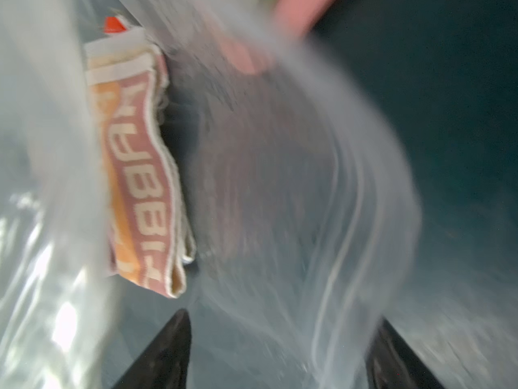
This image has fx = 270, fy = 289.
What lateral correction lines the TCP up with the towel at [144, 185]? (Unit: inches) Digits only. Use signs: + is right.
-4.7
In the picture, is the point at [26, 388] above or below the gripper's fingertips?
below
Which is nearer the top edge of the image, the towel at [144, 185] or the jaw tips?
the towel at [144, 185]
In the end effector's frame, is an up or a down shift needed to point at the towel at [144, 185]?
down
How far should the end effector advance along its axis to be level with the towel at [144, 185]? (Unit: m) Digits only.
0.170
